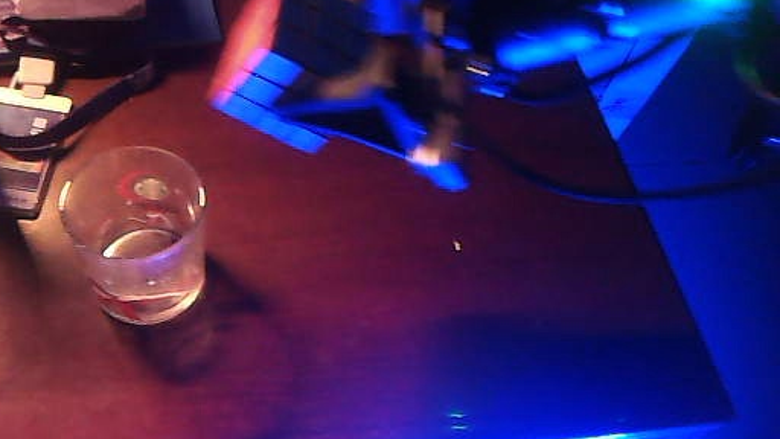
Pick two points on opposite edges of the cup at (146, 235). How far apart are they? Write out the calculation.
Actual size ≈ 11.3 cm
Edge pixels: (107, 151), (182, 310)
Size in pixels = √((182 - 107)² + (310 - 151)²) = 176 px
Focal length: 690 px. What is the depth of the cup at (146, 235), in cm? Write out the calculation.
Depth = focal length × actual size / size in pixels = 690 × 11.3 / 176 = 44.3 cm
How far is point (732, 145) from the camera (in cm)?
161.8
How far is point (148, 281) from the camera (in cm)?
40.5
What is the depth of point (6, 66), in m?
0.549
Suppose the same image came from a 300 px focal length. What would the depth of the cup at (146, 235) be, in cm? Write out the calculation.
Depth = focal length × actual size / size in pixels = 300 × 11.3 / 176 = 19.3 cm
